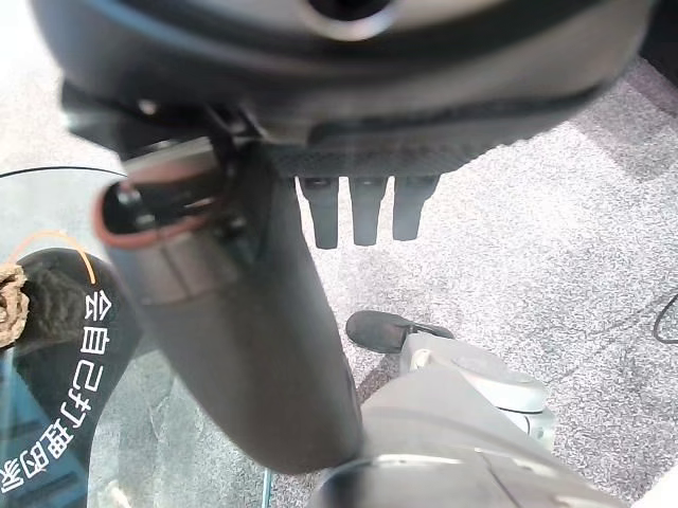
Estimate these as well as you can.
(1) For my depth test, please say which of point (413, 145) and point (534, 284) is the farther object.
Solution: point (534, 284)
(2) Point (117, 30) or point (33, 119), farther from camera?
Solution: point (33, 119)
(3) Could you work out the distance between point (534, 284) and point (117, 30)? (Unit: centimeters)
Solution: 63.1
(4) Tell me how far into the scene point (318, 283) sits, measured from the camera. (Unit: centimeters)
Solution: 8.4
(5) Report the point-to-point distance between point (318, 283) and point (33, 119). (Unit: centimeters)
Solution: 113.4
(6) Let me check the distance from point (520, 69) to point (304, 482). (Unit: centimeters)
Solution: 65.9
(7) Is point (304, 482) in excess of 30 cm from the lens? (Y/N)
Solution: Y
